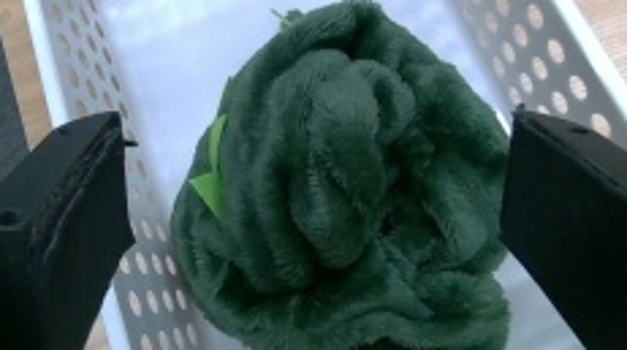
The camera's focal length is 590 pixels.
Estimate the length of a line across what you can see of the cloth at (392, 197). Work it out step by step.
True span: about 11.0 cm
Endpoints: (247, 343), (485, 105)
Apparent span = sqrt((485 - 247)^2 + (343 - 105)^2) = 337 px
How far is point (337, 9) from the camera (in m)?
0.193
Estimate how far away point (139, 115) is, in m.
0.273
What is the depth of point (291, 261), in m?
0.169
